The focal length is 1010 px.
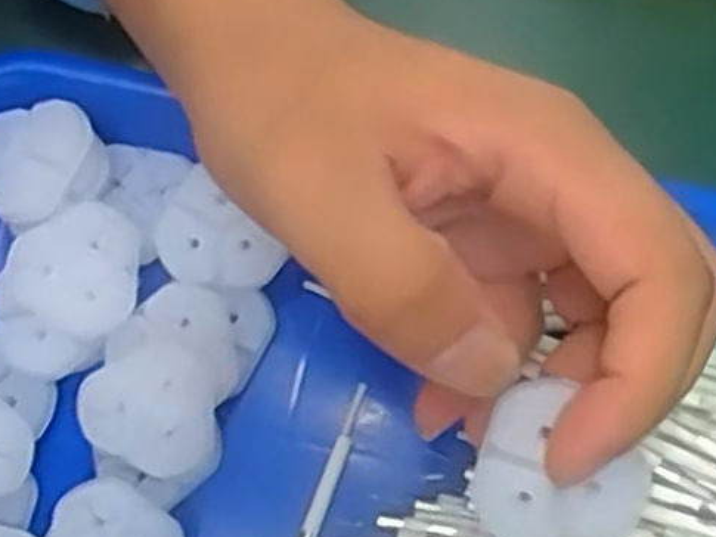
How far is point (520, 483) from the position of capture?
0.217m

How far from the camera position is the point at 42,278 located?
0.290 meters

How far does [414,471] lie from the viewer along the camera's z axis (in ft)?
0.976

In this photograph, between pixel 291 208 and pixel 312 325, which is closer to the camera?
pixel 291 208

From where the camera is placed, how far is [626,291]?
0.198 m

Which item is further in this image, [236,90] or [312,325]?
[312,325]

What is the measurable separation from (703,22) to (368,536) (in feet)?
0.658

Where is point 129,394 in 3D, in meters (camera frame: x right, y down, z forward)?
(-0.063, 0.035, 0.284)

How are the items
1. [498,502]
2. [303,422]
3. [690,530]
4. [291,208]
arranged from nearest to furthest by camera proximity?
[291,208] < [498,502] < [690,530] < [303,422]

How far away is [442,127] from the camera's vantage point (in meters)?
0.210

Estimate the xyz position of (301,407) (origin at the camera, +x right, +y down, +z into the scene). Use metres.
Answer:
(-0.017, 0.043, 0.309)

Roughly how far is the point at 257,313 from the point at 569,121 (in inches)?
4.96

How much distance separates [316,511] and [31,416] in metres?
0.087

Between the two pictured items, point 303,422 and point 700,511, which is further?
point 303,422

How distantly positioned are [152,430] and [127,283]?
4.2 cm

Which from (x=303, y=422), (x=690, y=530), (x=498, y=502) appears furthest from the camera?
(x=303, y=422)

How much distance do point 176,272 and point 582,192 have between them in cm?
13.9

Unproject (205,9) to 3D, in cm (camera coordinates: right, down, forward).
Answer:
(-3.4, -5.8, 23.3)

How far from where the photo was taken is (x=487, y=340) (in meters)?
0.193

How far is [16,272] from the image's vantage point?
291 mm

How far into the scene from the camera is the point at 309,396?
0.309 m

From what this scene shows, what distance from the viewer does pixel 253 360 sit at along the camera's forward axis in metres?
0.303

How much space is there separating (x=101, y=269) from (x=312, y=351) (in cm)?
6.7
